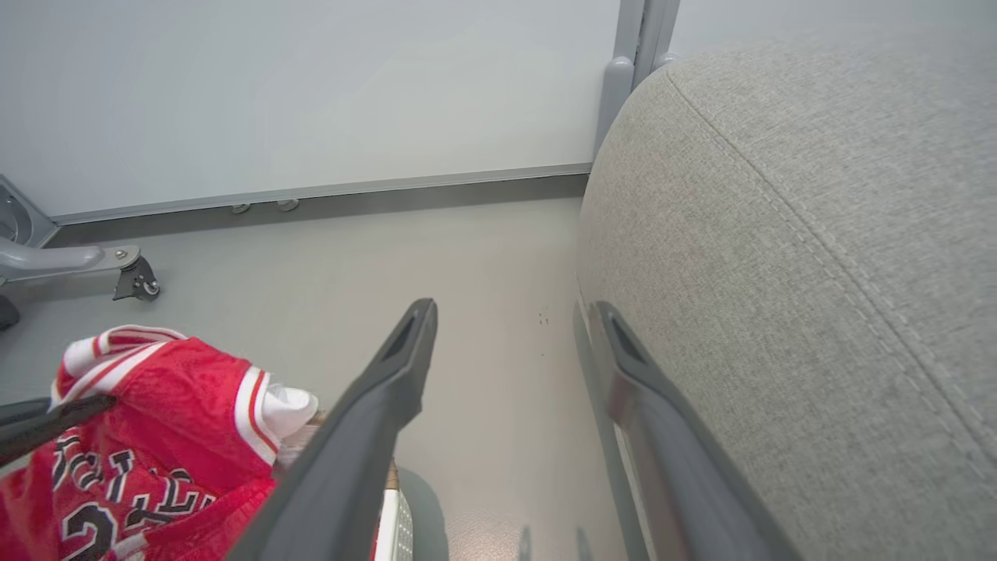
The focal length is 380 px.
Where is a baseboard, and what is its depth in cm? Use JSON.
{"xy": [572, 168], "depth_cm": 64.2}
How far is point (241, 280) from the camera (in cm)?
62.3
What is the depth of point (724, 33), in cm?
49.7
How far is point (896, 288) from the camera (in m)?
0.127
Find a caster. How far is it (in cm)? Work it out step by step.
Location: (136, 281)
Opposite edges: (136, 298), (138, 257)
Size in the image = √((138 - 136)² + (298 - 257)²) = 41 px
Real size ≈ 6.5 cm
Distance from the camera = focal length × real size / size in the image = 380 × 6.5 / 41 = 60.2 cm
